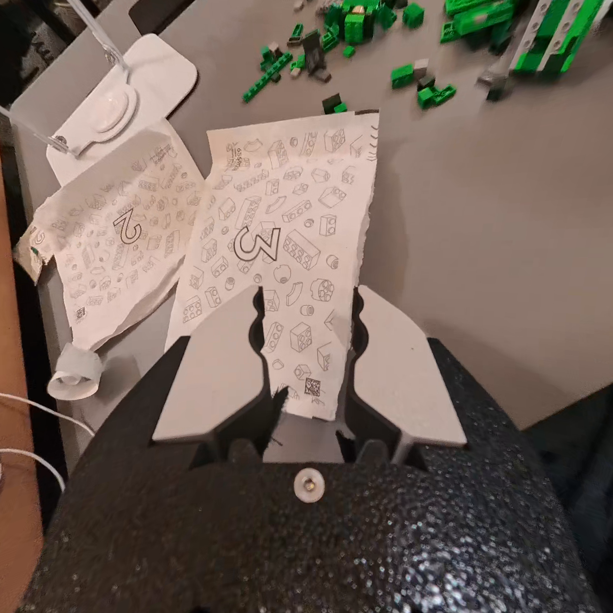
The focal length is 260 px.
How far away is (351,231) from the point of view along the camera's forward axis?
167 millimetres

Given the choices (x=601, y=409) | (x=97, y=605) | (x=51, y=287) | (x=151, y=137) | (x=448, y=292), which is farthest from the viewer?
(x=51, y=287)

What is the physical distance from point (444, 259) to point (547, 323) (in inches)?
2.64

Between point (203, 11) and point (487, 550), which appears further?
point (203, 11)

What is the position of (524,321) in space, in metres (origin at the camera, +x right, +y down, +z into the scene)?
(0.129, 0.009, 0.152)

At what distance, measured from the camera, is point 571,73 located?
0.175m

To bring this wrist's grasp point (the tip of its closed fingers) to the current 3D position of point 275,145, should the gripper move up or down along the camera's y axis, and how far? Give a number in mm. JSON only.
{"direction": "up", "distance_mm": 130}

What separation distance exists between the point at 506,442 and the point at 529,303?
0.131 meters

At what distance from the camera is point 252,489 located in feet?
0.160

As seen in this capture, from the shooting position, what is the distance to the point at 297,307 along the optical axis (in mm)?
179

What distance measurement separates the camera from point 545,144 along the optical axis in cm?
17.0

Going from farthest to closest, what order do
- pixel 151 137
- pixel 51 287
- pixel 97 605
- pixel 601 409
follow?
1. pixel 51 287
2. pixel 151 137
3. pixel 601 409
4. pixel 97 605

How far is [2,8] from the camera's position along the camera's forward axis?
132.4cm

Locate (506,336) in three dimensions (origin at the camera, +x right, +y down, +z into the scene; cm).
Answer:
(11.9, 1.8, 15.4)

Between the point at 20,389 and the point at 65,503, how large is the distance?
0.984 ft

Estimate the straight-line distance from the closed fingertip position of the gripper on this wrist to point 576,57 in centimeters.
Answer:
24.6

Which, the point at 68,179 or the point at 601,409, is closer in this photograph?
the point at 601,409

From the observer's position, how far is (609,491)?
0.658ft

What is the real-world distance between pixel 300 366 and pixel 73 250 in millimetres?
309

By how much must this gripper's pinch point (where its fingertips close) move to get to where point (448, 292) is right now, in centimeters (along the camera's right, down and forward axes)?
(9.3, 0.0, 2.5)

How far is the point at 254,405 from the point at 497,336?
0.509 ft

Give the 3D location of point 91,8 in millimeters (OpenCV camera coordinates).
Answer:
(-1046, -1449, 1249)

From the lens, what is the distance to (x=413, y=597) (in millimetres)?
38

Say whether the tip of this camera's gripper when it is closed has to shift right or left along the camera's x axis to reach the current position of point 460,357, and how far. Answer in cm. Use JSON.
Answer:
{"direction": "right", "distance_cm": 9.5}

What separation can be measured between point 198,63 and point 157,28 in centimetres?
13.1

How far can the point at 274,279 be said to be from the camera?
0.186 metres
